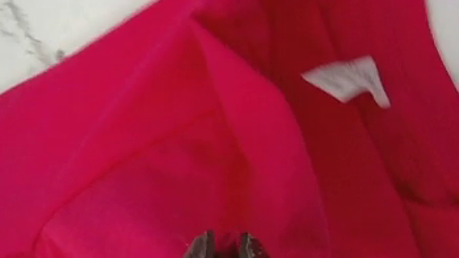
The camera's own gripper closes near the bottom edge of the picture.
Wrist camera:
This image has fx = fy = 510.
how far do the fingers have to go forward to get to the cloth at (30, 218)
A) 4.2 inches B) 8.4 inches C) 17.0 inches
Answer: A) 4.2 inches
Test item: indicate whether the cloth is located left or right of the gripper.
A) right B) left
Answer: B) left
